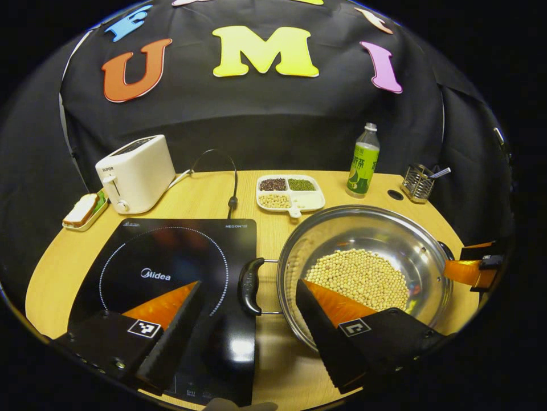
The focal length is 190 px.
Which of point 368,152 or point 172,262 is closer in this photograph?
point 172,262

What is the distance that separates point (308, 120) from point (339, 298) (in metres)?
0.592

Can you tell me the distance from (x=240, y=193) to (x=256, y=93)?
0.367 m

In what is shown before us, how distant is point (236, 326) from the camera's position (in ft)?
0.485

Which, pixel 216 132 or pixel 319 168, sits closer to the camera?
pixel 216 132

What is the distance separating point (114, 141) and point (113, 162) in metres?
0.363

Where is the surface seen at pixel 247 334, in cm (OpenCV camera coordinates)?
(-2.2, 14.8, 14.1)

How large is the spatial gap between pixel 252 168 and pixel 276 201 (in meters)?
0.269

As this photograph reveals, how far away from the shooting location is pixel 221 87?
0.439 meters

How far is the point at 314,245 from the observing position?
259 mm

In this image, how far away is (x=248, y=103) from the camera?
48.7cm

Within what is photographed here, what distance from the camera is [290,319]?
0.129 m

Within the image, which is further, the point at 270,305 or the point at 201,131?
the point at 201,131

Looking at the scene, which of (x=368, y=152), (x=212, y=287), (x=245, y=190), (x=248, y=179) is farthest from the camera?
(x=248, y=179)

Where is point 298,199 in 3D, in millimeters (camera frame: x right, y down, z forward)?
(56, -15, 404)

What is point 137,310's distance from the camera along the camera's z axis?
0.074 meters

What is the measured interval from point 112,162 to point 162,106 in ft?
1.049

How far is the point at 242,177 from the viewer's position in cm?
52.1

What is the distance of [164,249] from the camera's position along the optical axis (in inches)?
8.94

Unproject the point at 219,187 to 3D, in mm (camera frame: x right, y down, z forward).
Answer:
(-145, -55, 472)

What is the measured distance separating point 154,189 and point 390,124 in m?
0.868

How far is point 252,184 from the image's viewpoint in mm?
485

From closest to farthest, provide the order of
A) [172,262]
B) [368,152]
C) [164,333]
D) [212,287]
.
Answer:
[164,333] → [212,287] → [172,262] → [368,152]
